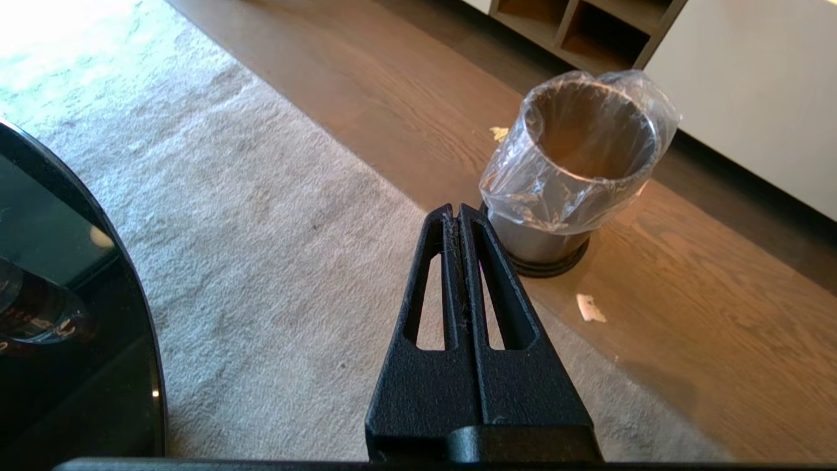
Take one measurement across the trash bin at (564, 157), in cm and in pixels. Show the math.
Physical size ≈ 19.4 cm
Edges: (518, 115), (621, 209)
Apparent size = √((621 − 518)² + (209 − 115)²) = 139 px
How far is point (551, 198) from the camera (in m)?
0.568
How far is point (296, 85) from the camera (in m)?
1.052
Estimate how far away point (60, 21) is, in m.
1.113
